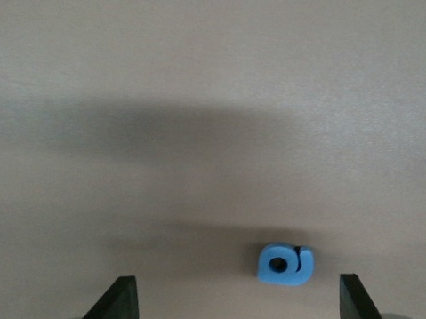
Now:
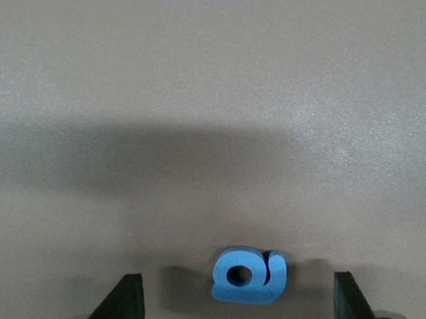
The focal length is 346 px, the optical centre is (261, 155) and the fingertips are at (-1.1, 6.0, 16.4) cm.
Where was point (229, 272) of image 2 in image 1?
[270, 262]
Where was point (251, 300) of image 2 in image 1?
[286, 283]
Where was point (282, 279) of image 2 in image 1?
[310, 268]
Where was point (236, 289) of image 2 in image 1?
[275, 274]
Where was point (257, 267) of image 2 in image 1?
[291, 259]
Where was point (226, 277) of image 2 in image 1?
[268, 266]
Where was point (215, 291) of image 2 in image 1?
[260, 276]
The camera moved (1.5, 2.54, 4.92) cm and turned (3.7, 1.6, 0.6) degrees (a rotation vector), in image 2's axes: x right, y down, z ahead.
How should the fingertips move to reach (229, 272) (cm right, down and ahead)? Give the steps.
In image 1: (270, 262)
Lens distortion: small
With the camera's turn undone = (270, 262) rotated by (-3.7, -1.6, -0.6) degrees = (262, 287)
Disparity in x = 262 - 229 = 33 px
Pixels from centre = 262 - 261 = 1 px
Depth = (focal length · move right - pixels from centre · move ahead) / disparity = (346 · 1.5 - 1 · 4.92) / 33 = (519 - 4.92) / 33 = 514.08 / 33 = 15.6 cm
Right of the camera = (x - centre x) · depth / focal length = (229 - 261) · 15.6 / 346 = -1.4 cm
Down from the camera = (y - centre y) · depth / focal length = (272 - 155) · 15.6 / 346 = 5.3 cm
Offset = (right, down, depth) - fingertips = (-1.4, 5.3, 15.6) - (-1.1, 6.0, 16.4) = (-0.3, -0.7, -0.8) cm
Between the fingers? yes
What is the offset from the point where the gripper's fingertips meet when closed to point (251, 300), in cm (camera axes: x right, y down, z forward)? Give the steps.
In image 1: (286, 283)
Lens distortion: small
With the camera's turn undone = (286, 283) rotated by (-3.7, -1.6, -0.6) degrees = (278, 309)
Disparity in x = 278 - 251 = 27 px
Pixels from centre = 278 - 261 = 17 px
Depth = (focal length · move right - pixels from centre · move ahead) / disparity = (346 · 1.5 - 17 · 4.92) / 27 = (519 - 83.64) / 27 = 435.36 / 27 = 16.1 cm
Right of the camera = (x - centre x) · depth / focal length = (251 - 261) · 16.1 / 346 = -0.5 cm
Down from the camera = (y - centre y) · depth / focal length = (300 - 155) · 16.1 / 346 = 6.7 cm
Offset = (right, down, depth) - fingertips = (-0.5, 6.7, 16.1) - (-1.1, 6.0, 16.4) = (0.6, 0.7, -0.3) cm
Between the fingers? yes
